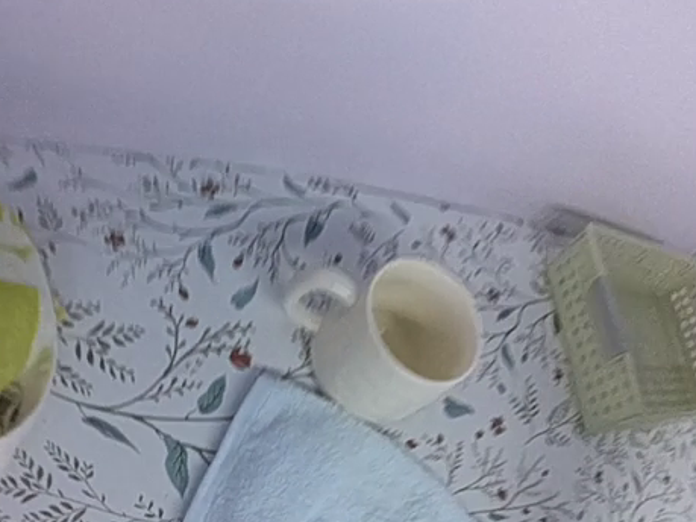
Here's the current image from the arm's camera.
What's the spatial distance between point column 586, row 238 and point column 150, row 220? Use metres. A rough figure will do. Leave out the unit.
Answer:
0.41
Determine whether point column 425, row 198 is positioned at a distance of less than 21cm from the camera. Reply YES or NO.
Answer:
NO.
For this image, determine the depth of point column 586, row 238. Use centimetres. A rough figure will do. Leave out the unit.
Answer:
49
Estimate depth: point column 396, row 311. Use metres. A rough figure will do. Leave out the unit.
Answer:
0.38
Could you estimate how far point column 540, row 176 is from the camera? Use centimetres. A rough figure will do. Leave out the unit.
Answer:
51
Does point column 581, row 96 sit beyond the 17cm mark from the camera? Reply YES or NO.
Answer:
YES.
